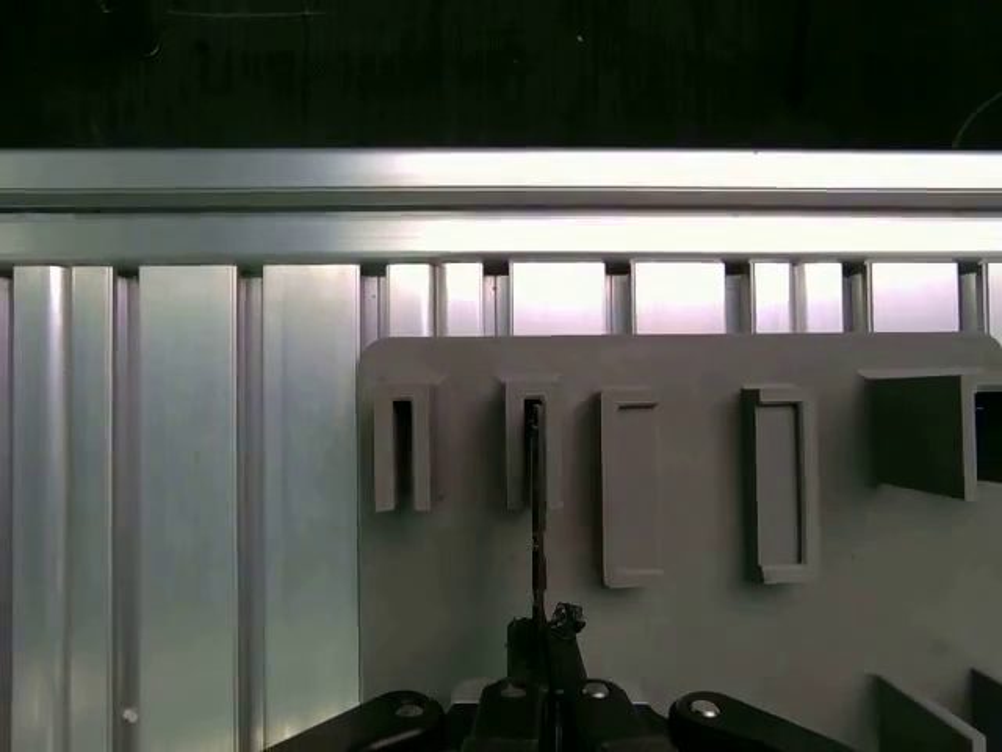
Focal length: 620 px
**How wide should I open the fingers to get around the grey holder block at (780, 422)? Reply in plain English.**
The span of the grey holder block at (780, 422) from edge to edge is 2.0 cm.

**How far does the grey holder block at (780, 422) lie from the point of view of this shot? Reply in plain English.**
From the viewpoint of this photo, the grey holder block at (780, 422) is 18.6 cm away.

